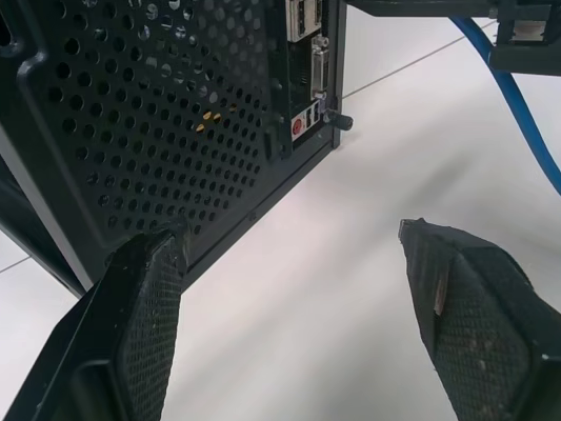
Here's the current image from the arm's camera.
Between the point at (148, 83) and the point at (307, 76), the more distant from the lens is the point at (307, 76).
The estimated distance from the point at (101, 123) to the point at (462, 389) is 12.3 centimetres.
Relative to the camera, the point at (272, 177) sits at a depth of 23.3 centimetres.
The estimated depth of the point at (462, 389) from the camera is 7.6 centimetres.
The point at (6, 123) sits 10.7 centimetres from the camera.
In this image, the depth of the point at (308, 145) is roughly 25.5 centimetres.
